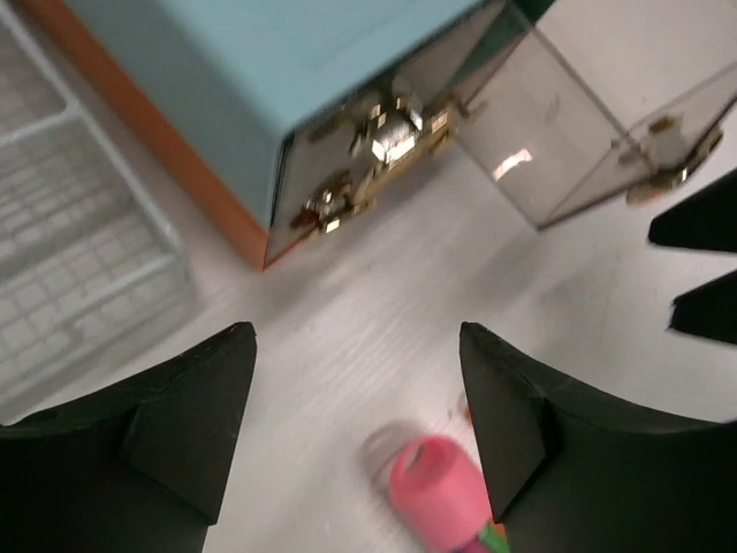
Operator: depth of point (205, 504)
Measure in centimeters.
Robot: Around 10.8 centimeters
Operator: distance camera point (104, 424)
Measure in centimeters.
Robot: Around 7.0 centimeters
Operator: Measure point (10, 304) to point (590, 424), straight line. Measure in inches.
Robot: Around 9.4 inches
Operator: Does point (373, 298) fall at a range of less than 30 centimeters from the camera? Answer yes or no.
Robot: Yes
